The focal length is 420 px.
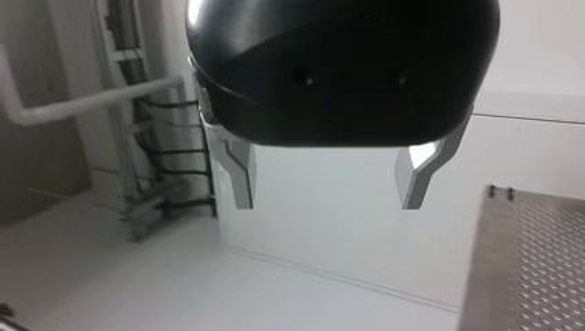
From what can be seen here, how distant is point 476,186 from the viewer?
124.9cm

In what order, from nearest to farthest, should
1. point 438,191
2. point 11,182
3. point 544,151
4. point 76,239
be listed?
point 544,151, point 438,191, point 76,239, point 11,182

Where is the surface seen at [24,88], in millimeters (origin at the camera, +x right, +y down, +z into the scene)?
(-1270, -417, 1953)

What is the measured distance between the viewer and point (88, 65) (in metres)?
1.992

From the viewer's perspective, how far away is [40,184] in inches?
88.31

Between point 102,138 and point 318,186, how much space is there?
1471 mm

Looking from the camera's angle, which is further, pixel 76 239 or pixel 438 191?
pixel 76 239

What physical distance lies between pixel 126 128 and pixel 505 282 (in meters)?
1.772

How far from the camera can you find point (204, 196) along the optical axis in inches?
80.51

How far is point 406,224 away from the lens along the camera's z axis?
1396 mm

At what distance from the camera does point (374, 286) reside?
1.543 m

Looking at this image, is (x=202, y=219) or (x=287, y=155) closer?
(x=287, y=155)

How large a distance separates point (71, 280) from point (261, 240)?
774 mm

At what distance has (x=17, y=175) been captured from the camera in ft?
7.043

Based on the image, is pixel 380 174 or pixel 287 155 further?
pixel 287 155

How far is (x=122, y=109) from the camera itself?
6.298 feet

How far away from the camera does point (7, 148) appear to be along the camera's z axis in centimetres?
208.2

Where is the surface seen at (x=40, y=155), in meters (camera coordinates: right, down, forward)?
(-1.370, -0.125, 2.247)

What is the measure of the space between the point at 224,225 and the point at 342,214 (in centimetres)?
55.7

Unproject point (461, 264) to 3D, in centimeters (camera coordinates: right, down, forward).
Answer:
(53.2, 27.7, 136.2)

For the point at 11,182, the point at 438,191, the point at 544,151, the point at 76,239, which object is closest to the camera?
the point at 544,151

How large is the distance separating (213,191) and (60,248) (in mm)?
727

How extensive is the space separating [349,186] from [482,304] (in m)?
0.966
